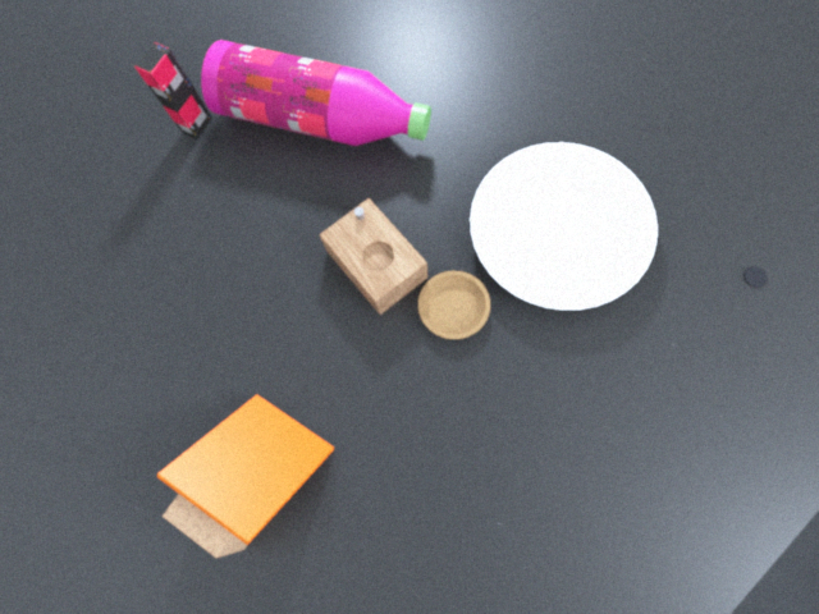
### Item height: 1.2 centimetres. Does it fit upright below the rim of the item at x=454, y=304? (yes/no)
No.

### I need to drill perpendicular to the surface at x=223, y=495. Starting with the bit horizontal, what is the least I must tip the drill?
48 deg.

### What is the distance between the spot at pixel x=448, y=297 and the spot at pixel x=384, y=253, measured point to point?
6.7 centimetres.

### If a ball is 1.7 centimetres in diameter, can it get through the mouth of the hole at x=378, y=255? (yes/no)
Yes.

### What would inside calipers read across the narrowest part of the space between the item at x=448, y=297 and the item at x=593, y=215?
1.4 centimetres.

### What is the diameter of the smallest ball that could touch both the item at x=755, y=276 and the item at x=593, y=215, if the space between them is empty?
8.3 centimetres.

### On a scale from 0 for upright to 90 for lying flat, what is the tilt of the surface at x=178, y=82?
0 deg.

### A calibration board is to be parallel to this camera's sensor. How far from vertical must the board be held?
72 deg.

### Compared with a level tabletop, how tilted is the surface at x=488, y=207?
31 deg.

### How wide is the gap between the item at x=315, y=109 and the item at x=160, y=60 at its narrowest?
1.2 centimetres.

